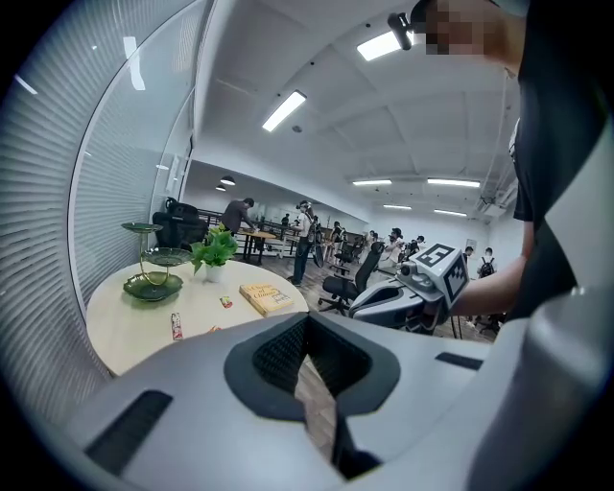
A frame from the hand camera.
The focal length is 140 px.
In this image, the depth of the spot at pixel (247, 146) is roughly 3174 mm.
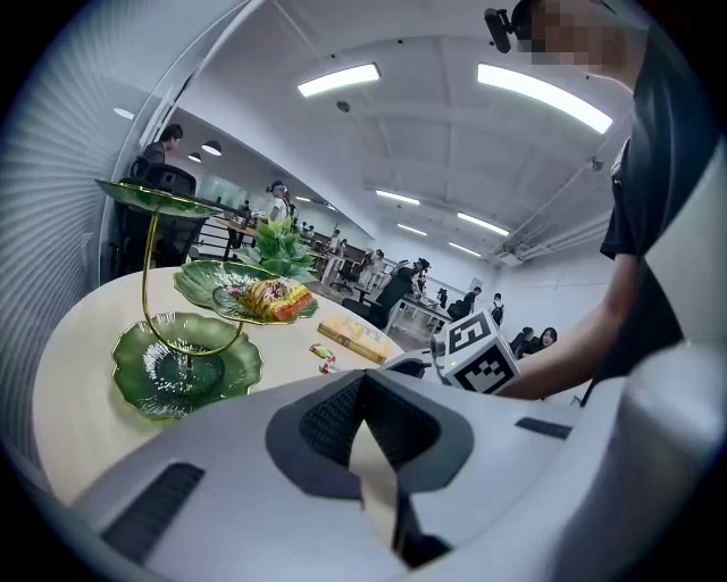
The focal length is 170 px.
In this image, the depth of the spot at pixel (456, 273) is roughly 5441 mm.
